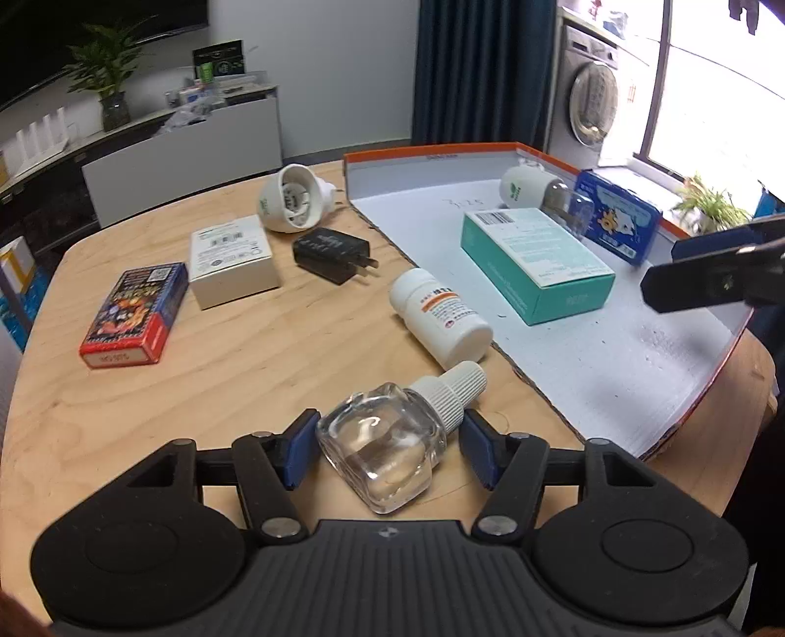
From the camera's perspective, is 'to the left of the white ribbed cap at <451, 392>' a wrong description of where the black charger is?
1. no
2. yes
=> 1. no
A hand reaching in from which edge of the photo is less likely to knock the white box at <233, 264>, right or left?
1. right
2. left
=> 1. right
From the camera's view, a person staring at the black charger hears 'look at the white ribbed cap at <451, 392>'. Which way do they turn, left or right?
1. left
2. right
=> 2. right
A list sorted from nearest to farthest from the camera puts the white ribbed cap at <451, 392> before the black charger. Is that order correct or wrong?
1. correct
2. wrong
=> 1. correct
